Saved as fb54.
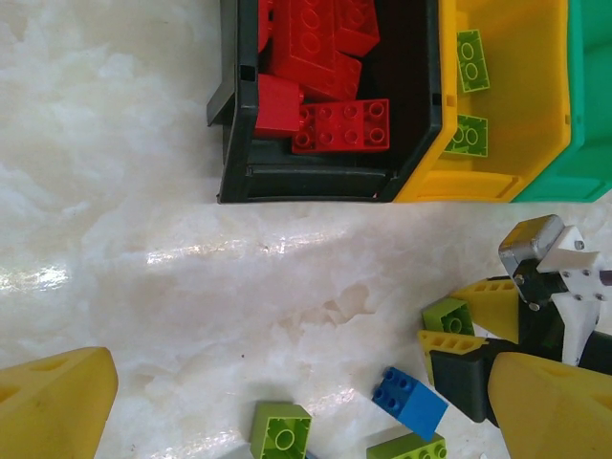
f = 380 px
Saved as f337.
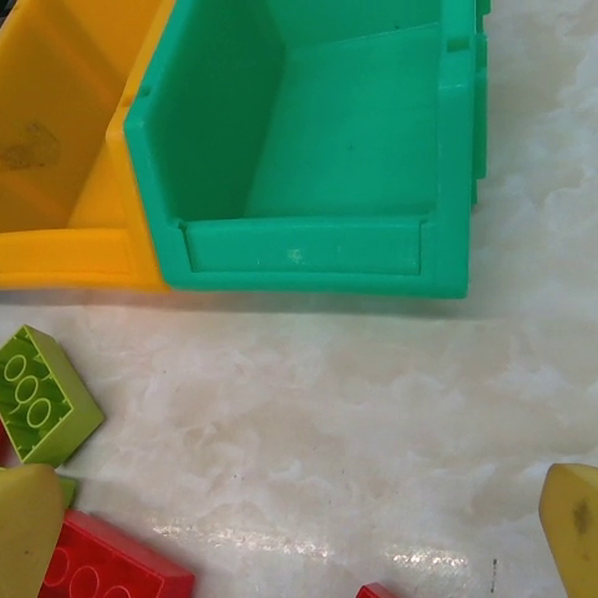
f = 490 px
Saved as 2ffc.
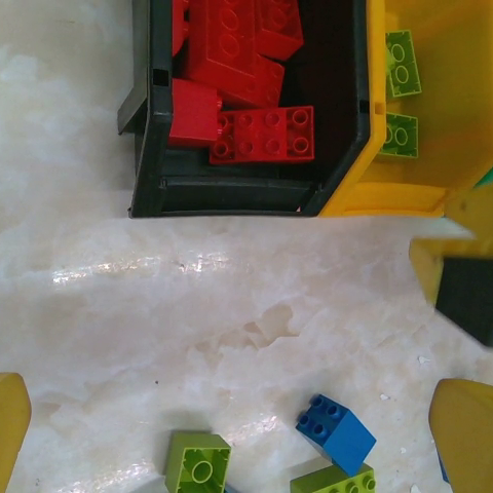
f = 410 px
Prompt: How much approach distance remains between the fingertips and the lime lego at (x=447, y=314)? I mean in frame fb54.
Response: 0.173 m

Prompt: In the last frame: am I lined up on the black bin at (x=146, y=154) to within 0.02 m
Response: nope

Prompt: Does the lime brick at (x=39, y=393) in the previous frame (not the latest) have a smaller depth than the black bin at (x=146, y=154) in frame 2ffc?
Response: nope

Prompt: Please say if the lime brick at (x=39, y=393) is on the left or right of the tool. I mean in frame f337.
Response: left

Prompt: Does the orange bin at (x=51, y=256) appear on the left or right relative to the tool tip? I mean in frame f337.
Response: left

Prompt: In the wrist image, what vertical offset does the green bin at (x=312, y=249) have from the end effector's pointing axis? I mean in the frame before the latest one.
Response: 0.013 m up

